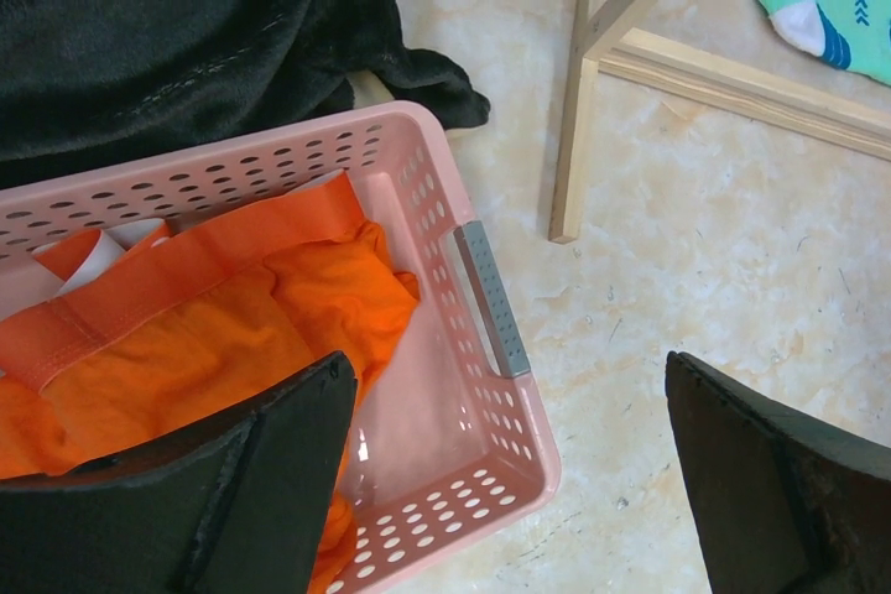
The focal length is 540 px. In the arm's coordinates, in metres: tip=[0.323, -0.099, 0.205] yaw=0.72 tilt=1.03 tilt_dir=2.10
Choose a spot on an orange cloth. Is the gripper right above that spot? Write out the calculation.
Orange cloth: at (271, 290)
Spot straight below the gripper: (413, 367)
Offset right in the picture ≈ -0.081 m
Offset up in the picture ≈ 0.040 m
Picture right, in the arm's axes = (cos(yaw), sin(yaw)) = (cos(0.72), sin(0.72)) = (0.752, 0.659)
Picture up, in the arm's axes = (-sin(yaw), cos(yaw)) = (-0.659, 0.752)
Move = offset right × picture right + offset up × picture up = -0.081 × (0.752, 0.659) + 0.040 × (-0.659, 0.752) = (-0.087, -0.023) m
New position = tip + move = (0.323, -0.099) + (-0.087, -0.023) = (0.236, -0.122) m
Length of the move = √((-0.087)² + (-0.023)²) = 0.090 m
Lined up (within 0.02 m)? 0.090 ≥ 0.02, so no
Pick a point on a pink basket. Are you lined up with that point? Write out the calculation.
Pink basket: at (454, 454)
Spot straight below the gripper: (413, 367)
Offset right in the picture ≈ 0.028 m
Offset up in the picture ≈ -0.053 m
Picture right, in the arm's axes = (cos(yaw), sin(yaw)) = (cos(0.72), sin(0.72)) = (0.752, 0.659)
Picture up, in the arm's axes = (-sin(yaw), cos(yaw)) = (-0.659, 0.752)
Move = offset right × picture right + offset up × picture up = 0.028 × (0.752, 0.659) + (-0.053) × (-0.659, 0.752) = (0.056, -0.021) m
New position = tip + move = (0.323, -0.099) + (0.056, -0.021) = (0.379, -0.120) m
Length of the move = √(0.056² + (-0.021)²) = 0.060 m
Lined up (within 0.02 m)? 0.060 ≥ 0.02, so no
